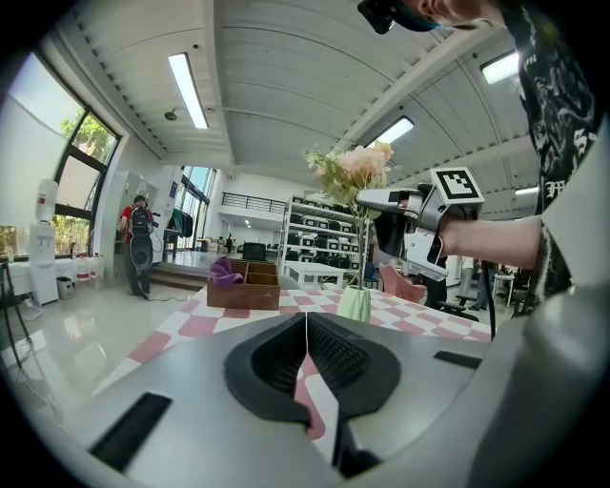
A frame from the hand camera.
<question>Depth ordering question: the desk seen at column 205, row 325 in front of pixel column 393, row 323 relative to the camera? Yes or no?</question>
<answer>yes</answer>
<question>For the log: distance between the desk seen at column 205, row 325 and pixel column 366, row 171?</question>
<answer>43 cm</answer>
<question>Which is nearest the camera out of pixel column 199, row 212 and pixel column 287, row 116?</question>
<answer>pixel column 287, row 116</answer>
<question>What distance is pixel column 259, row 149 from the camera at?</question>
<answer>258 cm</answer>
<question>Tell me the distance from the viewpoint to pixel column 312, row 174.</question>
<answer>337 cm</answer>
